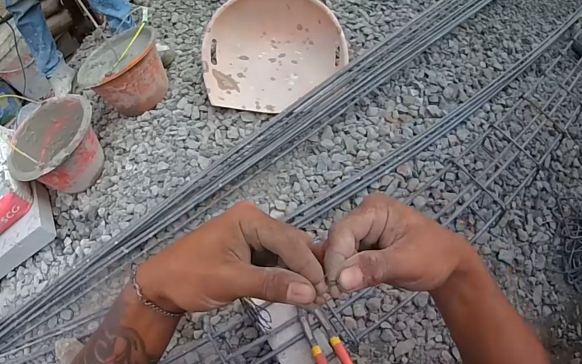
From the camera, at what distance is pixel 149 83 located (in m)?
0.923

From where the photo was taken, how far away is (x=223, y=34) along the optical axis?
39.28 inches

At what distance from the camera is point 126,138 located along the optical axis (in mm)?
943

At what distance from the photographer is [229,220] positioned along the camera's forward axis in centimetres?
22.5

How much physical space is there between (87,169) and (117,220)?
0.177 metres

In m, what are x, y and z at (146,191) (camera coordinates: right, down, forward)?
(-0.367, 0.025, 0.845)

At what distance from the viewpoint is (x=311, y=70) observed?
1.019 meters

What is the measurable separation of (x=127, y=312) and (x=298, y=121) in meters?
0.717

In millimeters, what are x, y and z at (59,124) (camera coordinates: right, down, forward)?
(-672, -175, 867)

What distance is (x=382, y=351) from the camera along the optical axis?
2.068 feet

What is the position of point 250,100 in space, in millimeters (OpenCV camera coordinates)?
(-108, -227, 967)

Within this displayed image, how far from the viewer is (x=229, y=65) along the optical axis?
39.80 inches

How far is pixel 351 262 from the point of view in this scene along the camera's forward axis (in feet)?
0.698

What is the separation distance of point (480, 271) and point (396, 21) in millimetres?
1064

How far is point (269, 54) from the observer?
3.435 ft
